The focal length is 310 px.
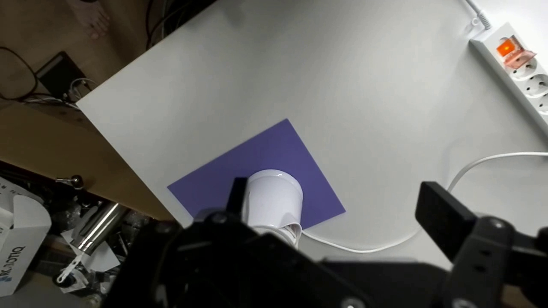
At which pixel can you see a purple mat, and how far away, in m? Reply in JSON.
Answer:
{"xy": [295, 150], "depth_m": 0.652}

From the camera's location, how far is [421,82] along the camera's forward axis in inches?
22.49

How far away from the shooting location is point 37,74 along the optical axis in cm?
139.8

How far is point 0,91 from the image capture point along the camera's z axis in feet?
4.791

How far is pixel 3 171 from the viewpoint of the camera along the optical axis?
1068mm

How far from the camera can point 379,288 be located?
0.085 meters

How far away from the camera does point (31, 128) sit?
115.3 centimetres

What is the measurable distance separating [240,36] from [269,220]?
0.330 m

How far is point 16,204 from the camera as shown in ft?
3.358

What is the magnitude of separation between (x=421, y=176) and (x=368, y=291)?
636 millimetres

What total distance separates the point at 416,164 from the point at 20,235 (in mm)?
1206

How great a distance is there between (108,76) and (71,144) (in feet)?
1.223

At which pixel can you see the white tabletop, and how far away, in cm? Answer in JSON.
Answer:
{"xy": [376, 107], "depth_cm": 59.9}

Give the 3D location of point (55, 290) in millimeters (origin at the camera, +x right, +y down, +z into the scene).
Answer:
(-916, 564, 1310)

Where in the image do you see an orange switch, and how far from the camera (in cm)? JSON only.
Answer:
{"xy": [506, 47], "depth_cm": 50.3}

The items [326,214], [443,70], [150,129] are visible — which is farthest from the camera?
[326,214]

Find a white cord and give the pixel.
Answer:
[505, 155]

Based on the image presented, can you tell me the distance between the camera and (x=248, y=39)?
564 mm

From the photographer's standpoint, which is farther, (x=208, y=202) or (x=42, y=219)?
(x=42, y=219)

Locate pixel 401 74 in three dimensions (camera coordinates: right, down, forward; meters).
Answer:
(0.228, -0.147, 0.568)

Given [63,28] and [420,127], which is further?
[63,28]
